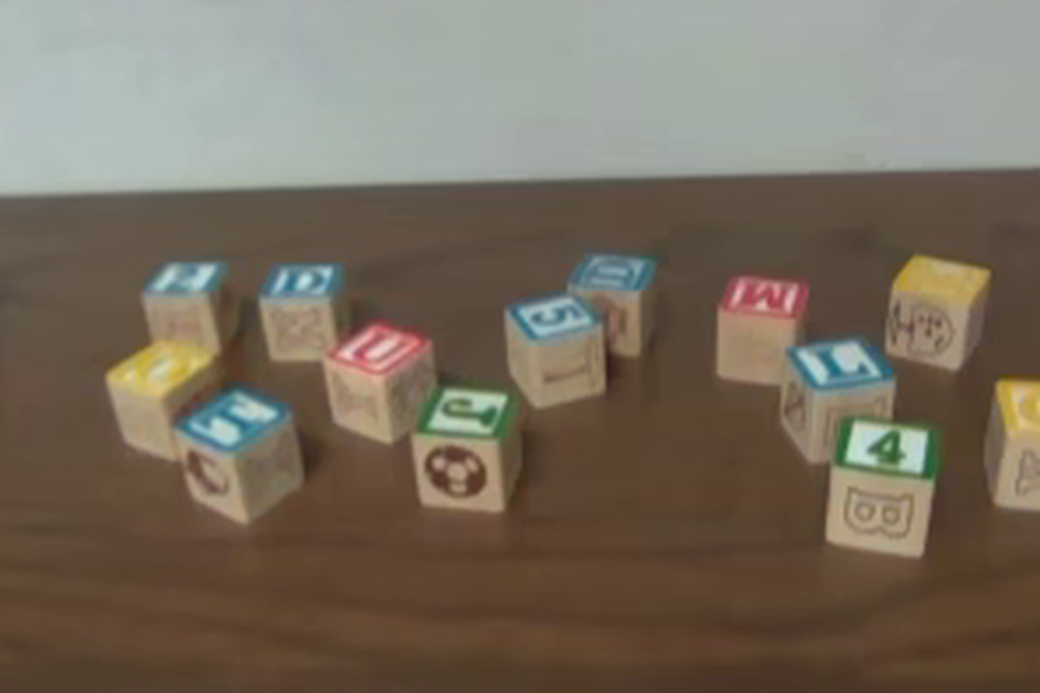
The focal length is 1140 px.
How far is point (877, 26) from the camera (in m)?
0.572
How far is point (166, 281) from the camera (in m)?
0.476
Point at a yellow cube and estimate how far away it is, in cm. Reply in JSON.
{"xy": [936, 306], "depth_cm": 42.9}
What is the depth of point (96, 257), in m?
0.576
